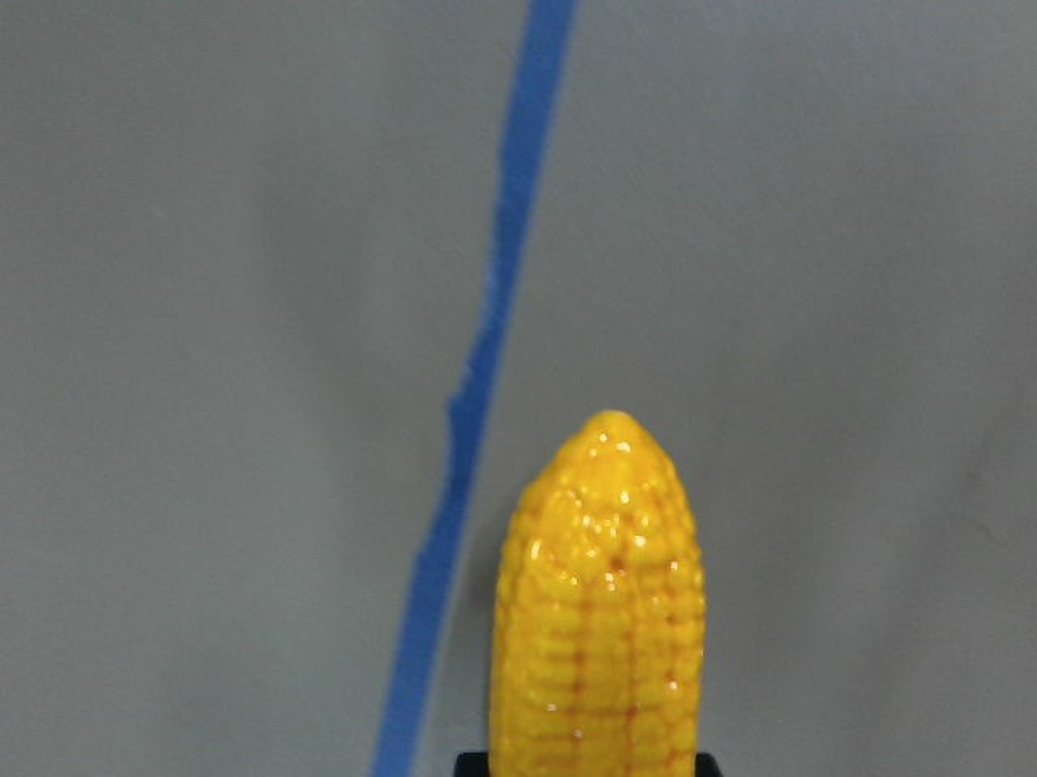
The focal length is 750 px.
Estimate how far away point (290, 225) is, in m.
0.175
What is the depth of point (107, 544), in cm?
18.9
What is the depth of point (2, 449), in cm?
18.6
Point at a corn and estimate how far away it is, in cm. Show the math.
Location: (600, 627)
Endpoints: (496, 591), (703, 599)
Apparent span = √((703 − 496)² + (599 − 591)²) = 207 px
Actual span ≈ 4.0 cm
Depth = focal length × actual span ÷ apparent span = 750 × 4.0 ÷ 207 = 14.5 cm
